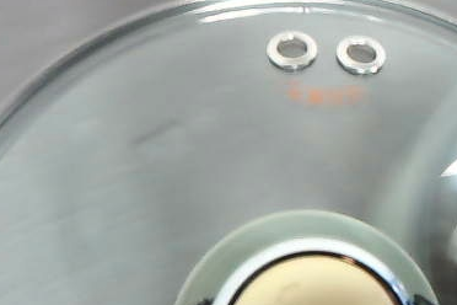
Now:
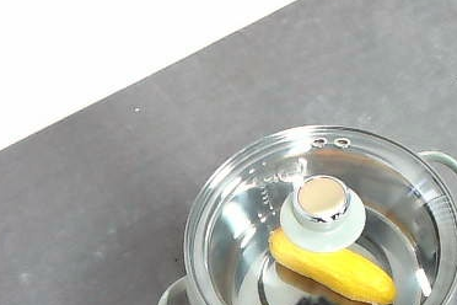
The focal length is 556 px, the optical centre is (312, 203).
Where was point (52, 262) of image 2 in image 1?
[135, 110]
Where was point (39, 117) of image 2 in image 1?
out of view
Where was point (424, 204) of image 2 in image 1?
out of view
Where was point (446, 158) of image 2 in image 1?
out of view
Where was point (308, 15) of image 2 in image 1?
out of view
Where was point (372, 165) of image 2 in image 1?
out of view
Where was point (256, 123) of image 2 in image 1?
out of view
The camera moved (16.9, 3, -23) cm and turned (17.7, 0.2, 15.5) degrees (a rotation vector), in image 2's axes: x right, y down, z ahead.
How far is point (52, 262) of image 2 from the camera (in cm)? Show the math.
Same point in image 1: (135, 110)
Lens distortion: small
With the camera's turn undone = (135, 110) rotated by (-17.7, -0.2, -15.5) degrees = (136, 333)
Disparity in x = 136 − 52 = 84 px
Pixels from centre = 136 − 312 = -176 px
Depth = (focal length × move right − pixels from centre × move ahead) ÷ disparity = (556 × 16.9 − (-176) × (-23)) ÷ 84 = (9396.4 − 4048) ÷ 84 = 5348.4 ÷ 84 = 63.7 cm
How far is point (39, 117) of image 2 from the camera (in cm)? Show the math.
Same point in image 1: out of view, so can't triangulate
Depth ≈ 74.5 cm
